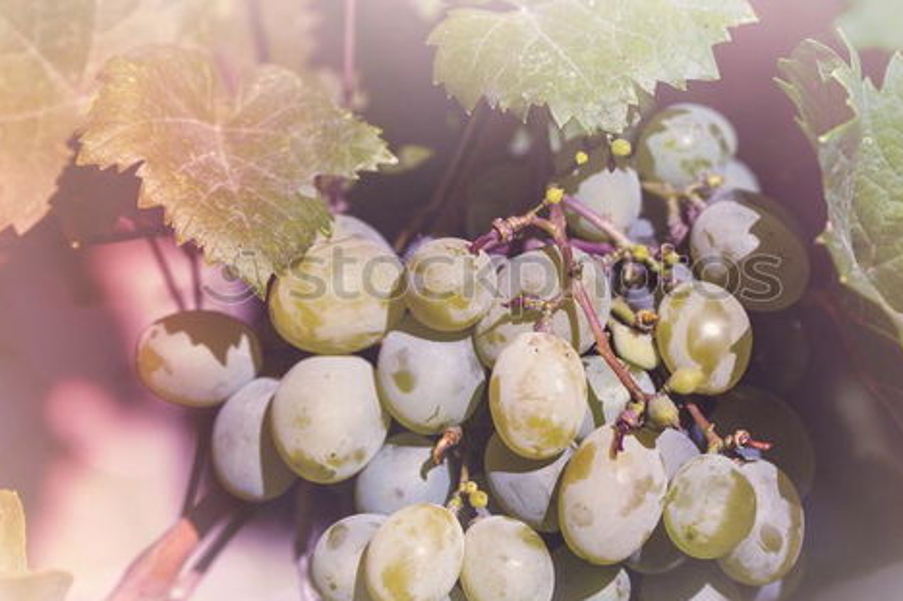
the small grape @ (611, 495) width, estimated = 1.6 cm
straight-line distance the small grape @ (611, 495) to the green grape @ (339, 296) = 5.4 cm
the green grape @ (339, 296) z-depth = 18.5 cm
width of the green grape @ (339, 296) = 1.9 cm
